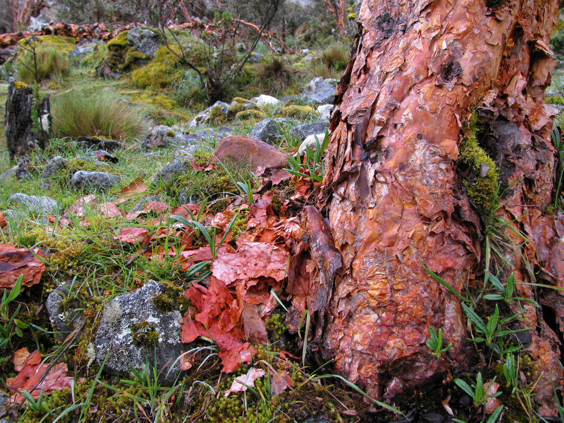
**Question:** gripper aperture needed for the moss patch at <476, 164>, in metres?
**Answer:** about 0.08 metres

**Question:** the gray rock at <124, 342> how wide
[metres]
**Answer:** about 0.23 metres

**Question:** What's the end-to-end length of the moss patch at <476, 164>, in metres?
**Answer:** about 0.22 metres

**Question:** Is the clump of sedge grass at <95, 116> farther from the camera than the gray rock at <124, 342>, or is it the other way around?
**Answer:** the clump of sedge grass

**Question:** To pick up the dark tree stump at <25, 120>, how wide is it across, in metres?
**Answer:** about 0.26 metres

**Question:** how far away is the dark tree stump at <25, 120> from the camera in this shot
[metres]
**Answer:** about 2.33 metres

